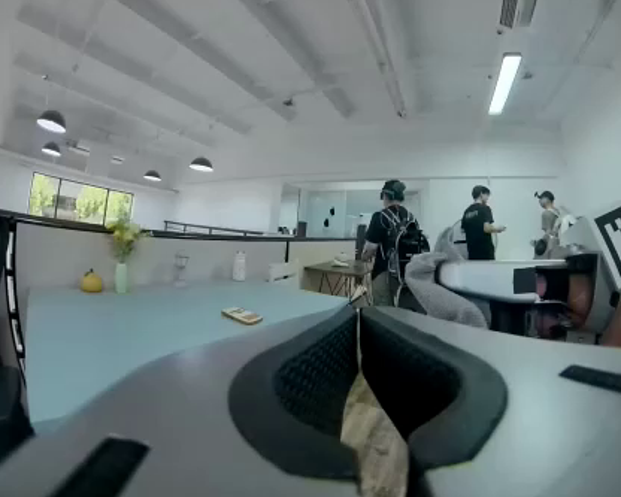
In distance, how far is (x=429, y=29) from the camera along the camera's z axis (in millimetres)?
1574

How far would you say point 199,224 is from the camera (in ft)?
19.548

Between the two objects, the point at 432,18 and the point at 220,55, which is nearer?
the point at 432,18

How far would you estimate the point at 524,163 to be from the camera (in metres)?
2.530

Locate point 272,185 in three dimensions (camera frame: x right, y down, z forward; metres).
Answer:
(-0.946, -1.476, 5.309)

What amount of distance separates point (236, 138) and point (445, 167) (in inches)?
214.29

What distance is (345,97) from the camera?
358.0cm

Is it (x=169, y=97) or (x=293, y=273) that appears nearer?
(x=293, y=273)

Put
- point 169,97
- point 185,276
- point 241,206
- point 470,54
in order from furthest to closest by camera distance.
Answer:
point 241,206, point 169,97, point 470,54, point 185,276

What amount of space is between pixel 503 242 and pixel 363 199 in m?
3.396

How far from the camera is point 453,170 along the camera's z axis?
324.8cm

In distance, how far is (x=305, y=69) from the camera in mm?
2741

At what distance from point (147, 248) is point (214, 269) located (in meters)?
0.440

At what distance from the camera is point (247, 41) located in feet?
7.969

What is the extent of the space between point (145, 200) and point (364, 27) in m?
6.685

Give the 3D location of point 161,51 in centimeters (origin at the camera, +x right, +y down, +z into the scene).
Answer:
(-266.9, -301.3, 258.7)

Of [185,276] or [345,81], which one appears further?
[345,81]

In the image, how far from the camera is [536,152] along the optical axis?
93.74 inches

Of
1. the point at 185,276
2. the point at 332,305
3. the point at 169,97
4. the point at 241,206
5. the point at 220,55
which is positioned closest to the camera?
the point at 332,305

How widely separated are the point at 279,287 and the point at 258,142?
16.950ft

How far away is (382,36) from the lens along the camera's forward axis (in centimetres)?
172.5

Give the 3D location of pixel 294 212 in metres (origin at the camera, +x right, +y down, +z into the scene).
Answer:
(-0.417, -0.909, 5.804)

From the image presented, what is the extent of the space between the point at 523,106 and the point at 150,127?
26.677 ft
